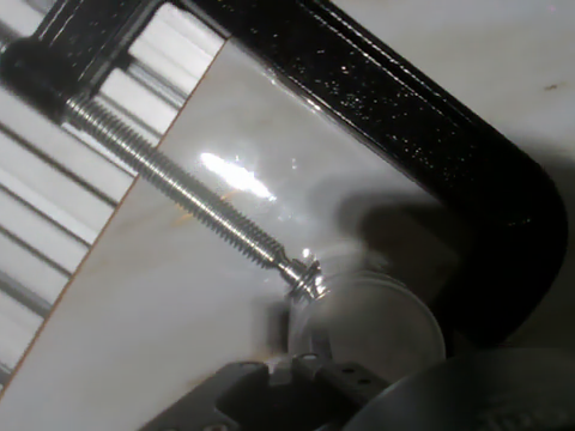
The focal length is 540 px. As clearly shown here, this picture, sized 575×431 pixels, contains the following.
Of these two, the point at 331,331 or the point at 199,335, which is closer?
the point at 331,331

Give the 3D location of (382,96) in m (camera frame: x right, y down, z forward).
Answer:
(0.050, -0.063, 0.284)

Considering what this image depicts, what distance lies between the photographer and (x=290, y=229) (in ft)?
0.988

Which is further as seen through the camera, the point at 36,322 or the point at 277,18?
the point at 36,322

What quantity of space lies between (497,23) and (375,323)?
0.186 m

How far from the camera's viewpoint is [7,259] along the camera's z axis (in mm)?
305

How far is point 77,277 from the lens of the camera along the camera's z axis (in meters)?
0.303

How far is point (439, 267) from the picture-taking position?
302mm

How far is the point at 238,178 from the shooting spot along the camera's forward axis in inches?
11.81

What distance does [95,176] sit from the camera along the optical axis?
0.304 meters

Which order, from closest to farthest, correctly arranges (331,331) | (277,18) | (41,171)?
(331,331) → (277,18) → (41,171)

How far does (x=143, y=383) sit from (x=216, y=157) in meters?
0.132

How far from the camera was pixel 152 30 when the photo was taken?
0.299 m

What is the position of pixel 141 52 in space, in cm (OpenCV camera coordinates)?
(-8.0, -9.0, 30.0)

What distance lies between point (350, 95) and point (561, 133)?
4.77 inches

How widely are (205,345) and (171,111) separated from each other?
0.430ft

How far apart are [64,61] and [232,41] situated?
0.087 m

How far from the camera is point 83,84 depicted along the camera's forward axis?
28.7 centimetres

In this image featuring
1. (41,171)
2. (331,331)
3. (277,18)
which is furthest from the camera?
(41,171)

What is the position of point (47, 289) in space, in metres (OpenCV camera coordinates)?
(-0.134, 0.041, 0.306)

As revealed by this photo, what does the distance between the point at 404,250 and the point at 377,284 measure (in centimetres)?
8.7

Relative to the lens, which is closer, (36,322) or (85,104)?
(85,104)

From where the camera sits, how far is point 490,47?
0.977 ft
